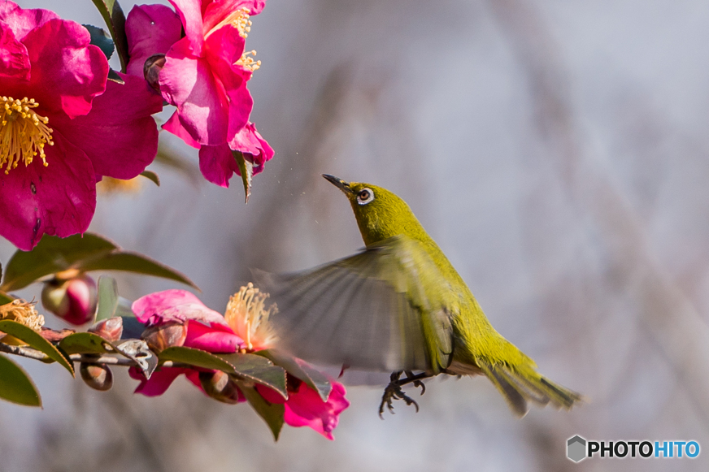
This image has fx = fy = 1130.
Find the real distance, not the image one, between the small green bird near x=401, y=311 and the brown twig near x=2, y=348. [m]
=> Just about 0.155 metres.
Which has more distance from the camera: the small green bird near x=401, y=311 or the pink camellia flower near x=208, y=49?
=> The small green bird is further.
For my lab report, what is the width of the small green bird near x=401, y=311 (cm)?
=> Roughly 6.6 centimetres.
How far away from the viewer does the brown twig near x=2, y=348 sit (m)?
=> Roughly 0.322 metres from the viewpoint.
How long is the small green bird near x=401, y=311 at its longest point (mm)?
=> It's 128 millimetres long.
